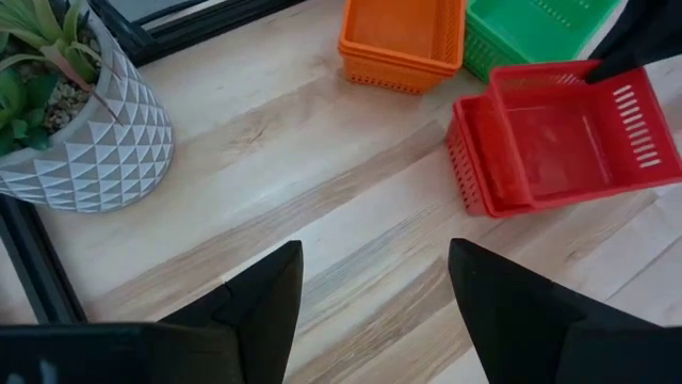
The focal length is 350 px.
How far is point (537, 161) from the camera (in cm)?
34.2
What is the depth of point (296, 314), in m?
0.096
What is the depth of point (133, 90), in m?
0.243
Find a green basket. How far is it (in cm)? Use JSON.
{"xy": [522, 31], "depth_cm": 42.3}
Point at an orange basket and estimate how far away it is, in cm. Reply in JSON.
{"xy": [401, 38], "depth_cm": 38.3}
